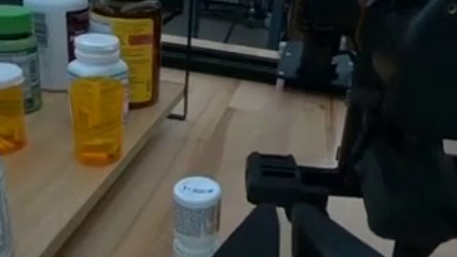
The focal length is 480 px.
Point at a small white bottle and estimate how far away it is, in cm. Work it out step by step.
Pixel: (196, 222)
Opposite edges: (172, 225), (218, 225)
Size in pixels = 218 - 172 = 46 px
Real size ~ 3.3 cm
Depth = focal length * real size / size in pixels = 480 * 3.3 / 46 = 34.4 cm
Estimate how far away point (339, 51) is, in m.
0.751
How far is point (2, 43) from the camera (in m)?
0.432
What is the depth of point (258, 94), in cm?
71.1
